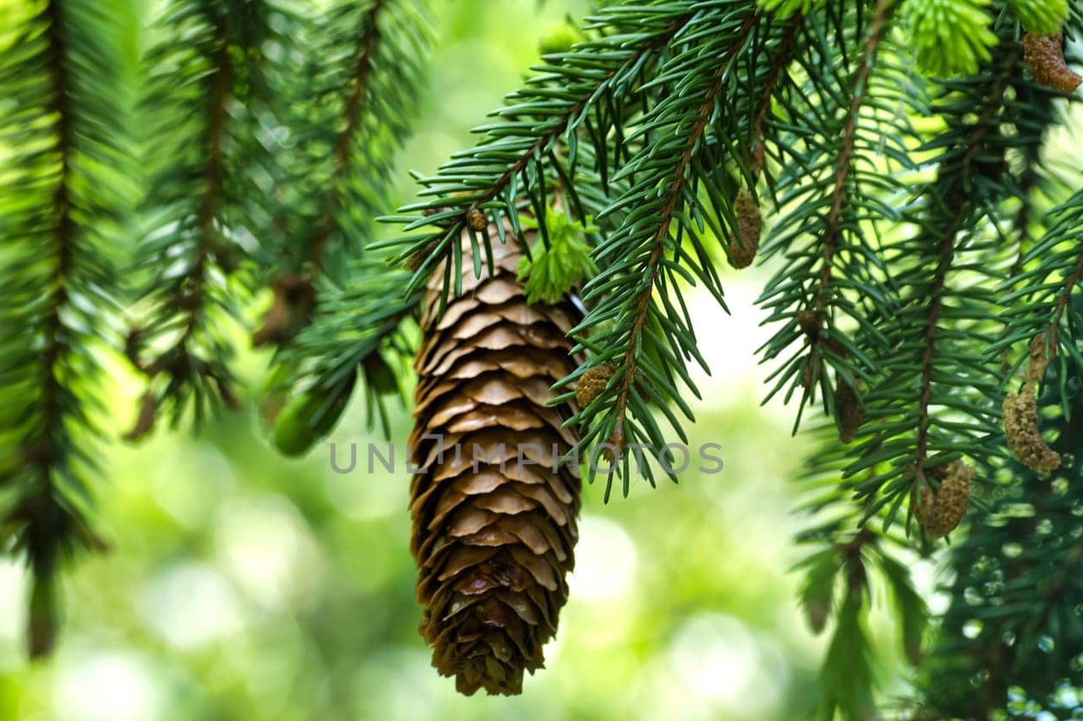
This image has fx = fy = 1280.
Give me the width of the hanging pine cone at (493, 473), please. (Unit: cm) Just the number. 4.5
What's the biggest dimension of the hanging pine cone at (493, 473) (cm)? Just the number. 12.4
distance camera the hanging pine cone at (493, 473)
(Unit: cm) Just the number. 35.0
